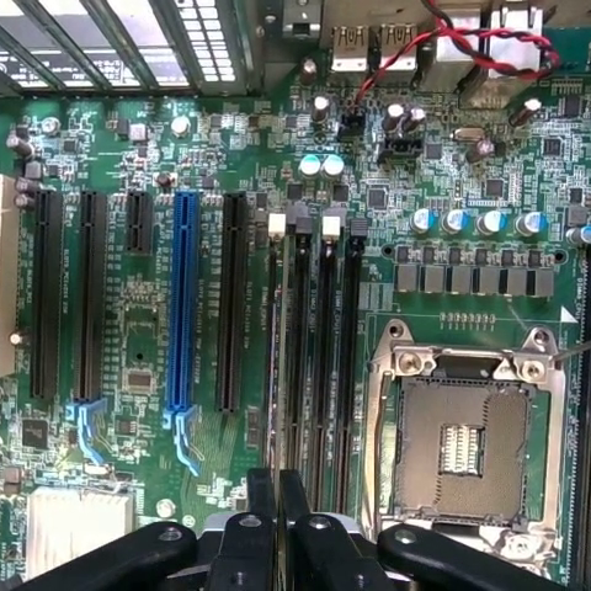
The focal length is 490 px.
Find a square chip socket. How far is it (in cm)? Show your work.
Position in the image: (458, 445)
Edge pixels: (457, 519), (465, 381)
Size in pixels = sqrt((465 - 457)^2 + (519 - 381)^2) = 138 px
True size: about 5.6 cm
Distance from the camera = focal length * true size / size in pixels = 490 * 5.6 / 138 = 19.9 cm
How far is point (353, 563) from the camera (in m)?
0.083
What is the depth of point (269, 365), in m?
0.203
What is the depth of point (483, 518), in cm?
19.4
